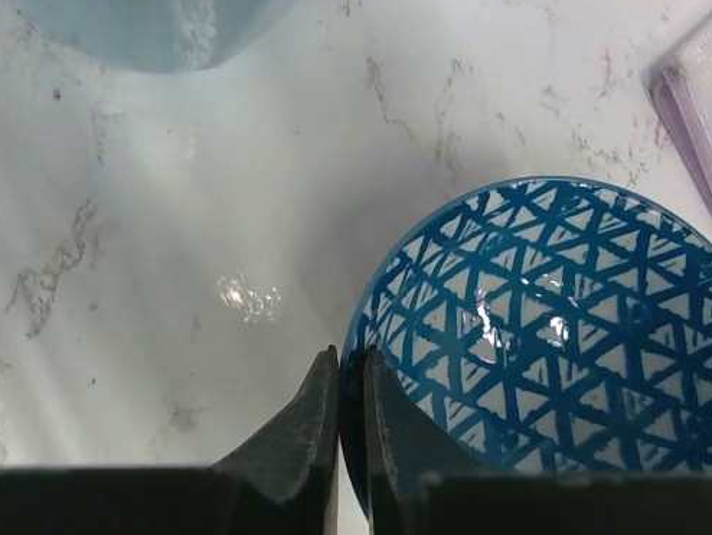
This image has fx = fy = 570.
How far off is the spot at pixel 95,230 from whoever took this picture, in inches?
~6.2 inches
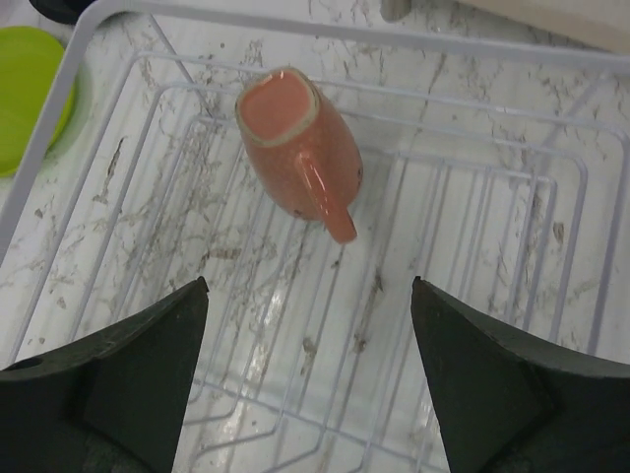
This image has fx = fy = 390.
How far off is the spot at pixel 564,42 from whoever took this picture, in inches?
~11.2 inches
